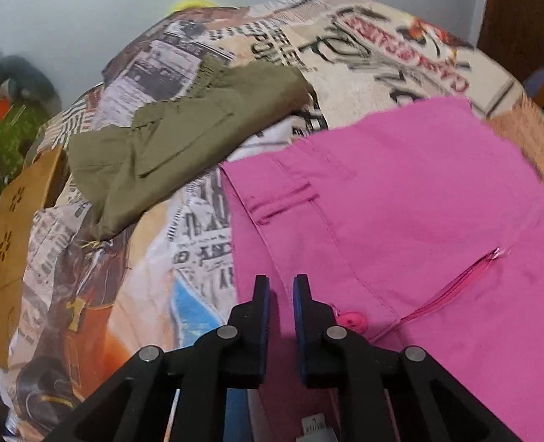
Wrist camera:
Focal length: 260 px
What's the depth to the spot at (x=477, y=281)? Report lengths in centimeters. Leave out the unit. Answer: 11.5
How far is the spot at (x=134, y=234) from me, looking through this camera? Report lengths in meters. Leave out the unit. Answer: 0.230
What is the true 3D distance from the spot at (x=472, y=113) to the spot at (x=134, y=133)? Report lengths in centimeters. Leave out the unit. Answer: 45.2
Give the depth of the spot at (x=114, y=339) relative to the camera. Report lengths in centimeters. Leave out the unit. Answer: 15.4
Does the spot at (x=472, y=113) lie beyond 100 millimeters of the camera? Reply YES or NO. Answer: YES.
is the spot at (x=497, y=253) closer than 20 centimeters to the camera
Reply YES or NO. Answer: YES.
